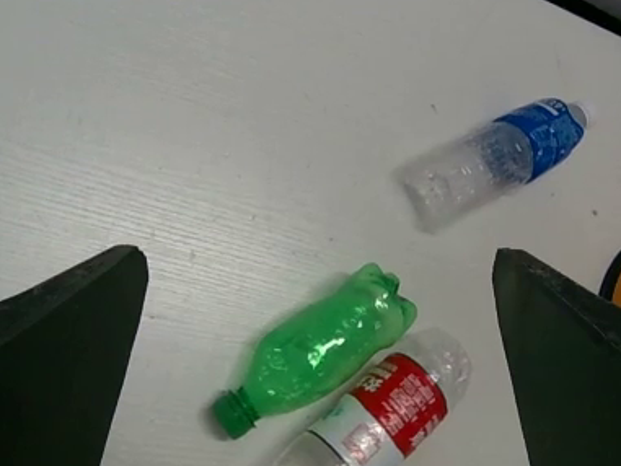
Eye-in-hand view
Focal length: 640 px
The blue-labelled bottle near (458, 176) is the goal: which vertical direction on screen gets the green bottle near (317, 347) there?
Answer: up
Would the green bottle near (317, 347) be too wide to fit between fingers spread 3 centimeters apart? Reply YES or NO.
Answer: YES
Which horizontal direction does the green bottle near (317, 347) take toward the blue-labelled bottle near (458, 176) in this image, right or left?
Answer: right
